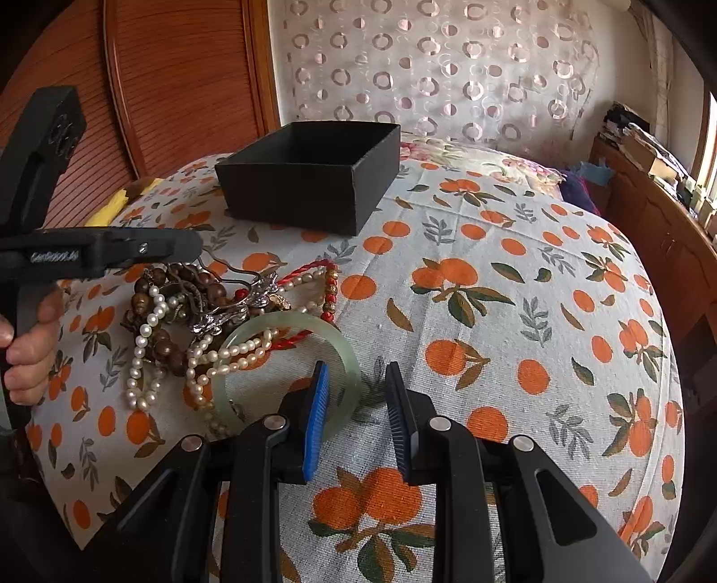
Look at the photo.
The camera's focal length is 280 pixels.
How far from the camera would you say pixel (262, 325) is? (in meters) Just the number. 0.137
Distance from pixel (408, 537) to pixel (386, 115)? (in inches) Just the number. 86.7
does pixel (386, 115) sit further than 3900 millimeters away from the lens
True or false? False.
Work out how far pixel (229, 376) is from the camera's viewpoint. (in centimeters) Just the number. 13.2
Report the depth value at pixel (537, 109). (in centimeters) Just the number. 122.4
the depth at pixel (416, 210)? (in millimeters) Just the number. 222
